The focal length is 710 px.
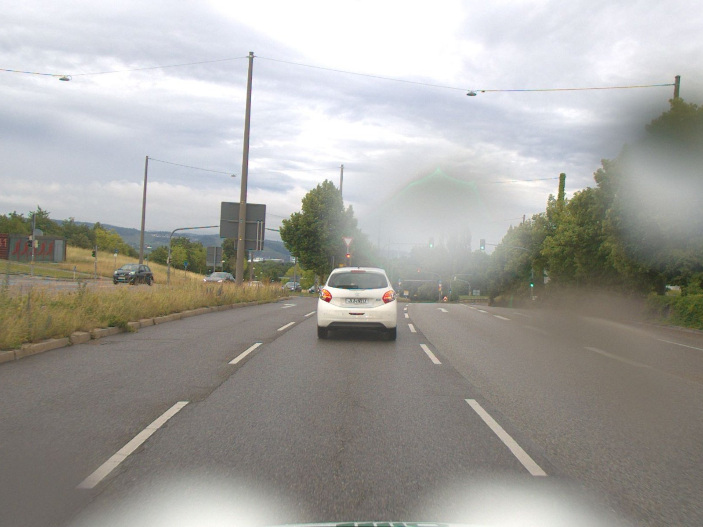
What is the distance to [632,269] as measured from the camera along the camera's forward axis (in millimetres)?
32154

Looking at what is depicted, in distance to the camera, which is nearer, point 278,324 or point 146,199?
point 278,324

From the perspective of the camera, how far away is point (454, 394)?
325 inches

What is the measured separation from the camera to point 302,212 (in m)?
63.6

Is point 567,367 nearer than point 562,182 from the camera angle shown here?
Yes

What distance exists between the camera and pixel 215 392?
817 cm

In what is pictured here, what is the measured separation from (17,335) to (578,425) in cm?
851

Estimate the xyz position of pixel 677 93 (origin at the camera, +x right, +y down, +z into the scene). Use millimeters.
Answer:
(15979, -7953, 34601)

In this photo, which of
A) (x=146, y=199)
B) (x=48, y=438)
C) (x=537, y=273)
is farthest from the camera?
(x=146, y=199)

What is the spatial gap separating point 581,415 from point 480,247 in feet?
205

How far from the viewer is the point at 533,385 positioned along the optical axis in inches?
359

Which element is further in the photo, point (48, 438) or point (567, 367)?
point (567, 367)

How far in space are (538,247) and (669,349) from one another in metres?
47.4

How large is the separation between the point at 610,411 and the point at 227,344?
24.4ft

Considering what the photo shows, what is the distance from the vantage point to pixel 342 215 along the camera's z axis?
6207cm

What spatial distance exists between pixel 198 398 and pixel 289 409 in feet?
3.82

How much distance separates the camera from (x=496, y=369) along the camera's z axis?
10.5 meters

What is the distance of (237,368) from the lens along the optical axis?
32.8ft

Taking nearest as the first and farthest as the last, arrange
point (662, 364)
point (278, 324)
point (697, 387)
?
point (697, 387)
point (662, 364)
point (278, 324)

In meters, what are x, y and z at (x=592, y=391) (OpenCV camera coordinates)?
(2.96, 1.49, 8.70)

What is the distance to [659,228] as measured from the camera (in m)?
30.8

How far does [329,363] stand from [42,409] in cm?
445

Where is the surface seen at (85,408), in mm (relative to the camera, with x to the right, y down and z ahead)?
(-2679, 1390, 7170)
